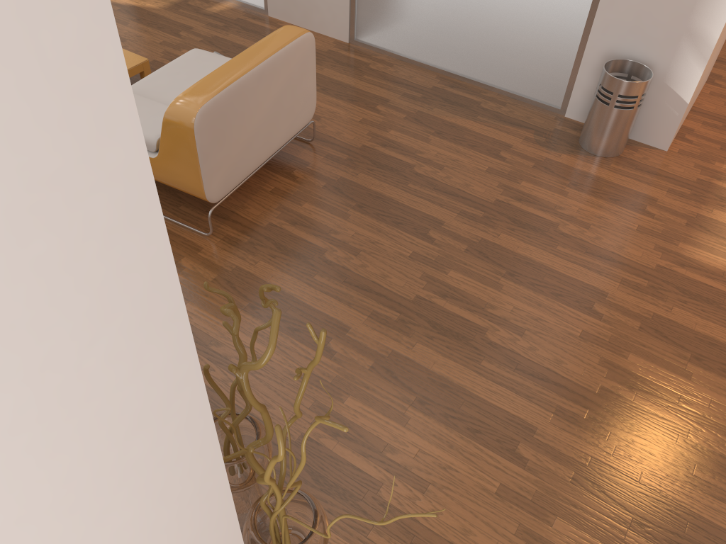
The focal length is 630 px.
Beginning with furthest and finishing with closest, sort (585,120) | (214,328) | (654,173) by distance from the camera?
(585,120) → (654,173) → (214,328)

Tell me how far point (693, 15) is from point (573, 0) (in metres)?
0.60

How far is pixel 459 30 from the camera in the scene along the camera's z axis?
149 inches

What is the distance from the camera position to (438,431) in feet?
7.25

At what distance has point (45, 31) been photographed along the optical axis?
41 centimetres

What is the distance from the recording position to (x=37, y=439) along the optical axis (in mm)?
568

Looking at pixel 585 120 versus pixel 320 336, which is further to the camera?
pixel 585 120

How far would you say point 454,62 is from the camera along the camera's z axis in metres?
3.94

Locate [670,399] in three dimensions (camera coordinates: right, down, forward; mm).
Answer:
(1145, 474, 2342)

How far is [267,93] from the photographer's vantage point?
2.80 m

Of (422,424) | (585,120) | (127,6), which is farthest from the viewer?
(127,6)

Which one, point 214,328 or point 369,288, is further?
point 369,288

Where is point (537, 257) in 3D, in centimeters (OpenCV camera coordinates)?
(79, -7, 286)

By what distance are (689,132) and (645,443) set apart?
2.21 meters

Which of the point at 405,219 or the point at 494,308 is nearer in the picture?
the point at 494,308

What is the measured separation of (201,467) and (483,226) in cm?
233

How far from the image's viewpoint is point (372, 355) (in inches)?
95.7

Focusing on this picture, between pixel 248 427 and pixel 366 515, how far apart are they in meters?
0.56

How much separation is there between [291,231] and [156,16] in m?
2.51

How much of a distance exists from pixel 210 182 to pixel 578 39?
2170 millimetres

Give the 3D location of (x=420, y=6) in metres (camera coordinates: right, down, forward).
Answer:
(0.35, -1.62, 3.85)

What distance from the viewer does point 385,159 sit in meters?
3.35

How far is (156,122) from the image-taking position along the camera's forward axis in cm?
274
